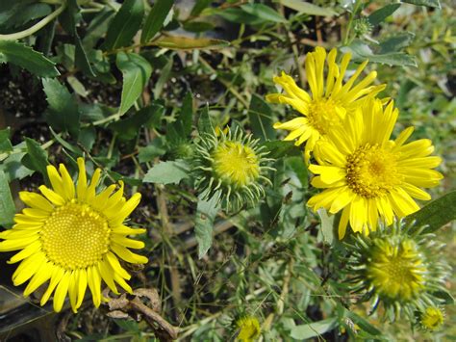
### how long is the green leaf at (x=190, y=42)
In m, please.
0.022

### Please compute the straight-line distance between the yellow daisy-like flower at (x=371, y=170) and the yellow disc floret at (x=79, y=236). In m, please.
0.081

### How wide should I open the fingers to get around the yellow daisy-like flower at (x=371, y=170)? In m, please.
0.037

